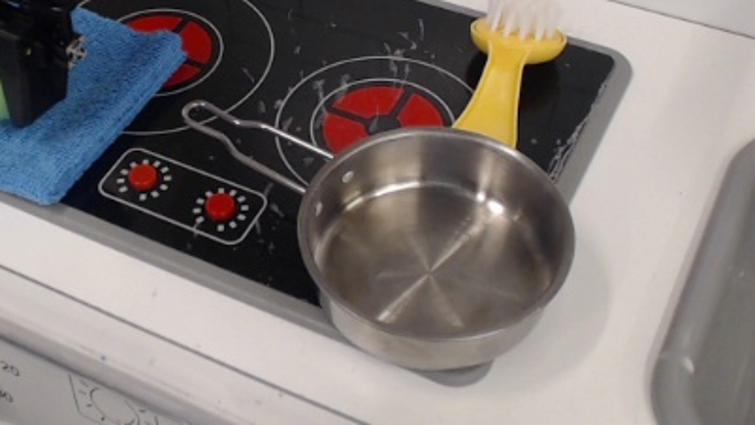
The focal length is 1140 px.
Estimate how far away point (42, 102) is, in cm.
46.2
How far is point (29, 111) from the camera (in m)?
0.450
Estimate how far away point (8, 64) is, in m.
0.434
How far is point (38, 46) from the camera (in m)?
0.432
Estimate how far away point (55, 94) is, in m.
0.468
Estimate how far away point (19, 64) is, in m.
0.430
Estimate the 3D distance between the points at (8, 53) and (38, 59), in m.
0.012
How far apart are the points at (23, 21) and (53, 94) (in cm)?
4.7
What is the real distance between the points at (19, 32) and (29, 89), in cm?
2.5
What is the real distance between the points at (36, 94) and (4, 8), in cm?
3.7
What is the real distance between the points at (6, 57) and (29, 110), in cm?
2.6
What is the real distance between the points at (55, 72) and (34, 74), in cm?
2.5
